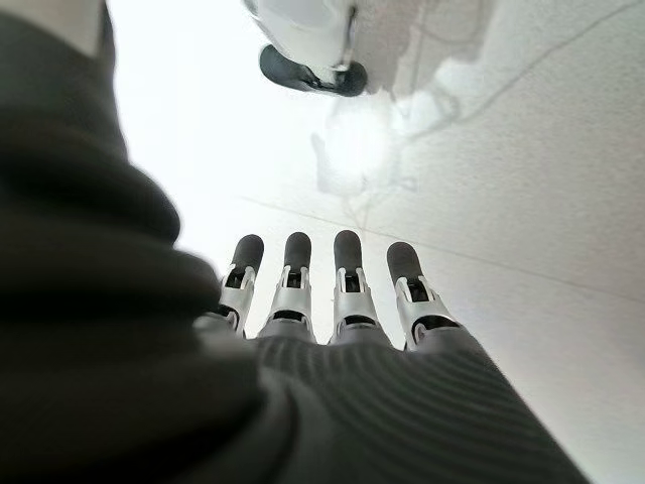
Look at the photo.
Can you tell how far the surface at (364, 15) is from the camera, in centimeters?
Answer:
46 centimeters.
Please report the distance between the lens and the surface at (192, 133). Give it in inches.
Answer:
24 inches.
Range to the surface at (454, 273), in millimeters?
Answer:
595 millimeters.
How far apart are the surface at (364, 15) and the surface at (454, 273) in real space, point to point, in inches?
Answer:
19 inches.
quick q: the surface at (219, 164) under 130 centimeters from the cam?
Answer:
Yes.
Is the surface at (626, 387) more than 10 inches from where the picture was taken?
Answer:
Yes.
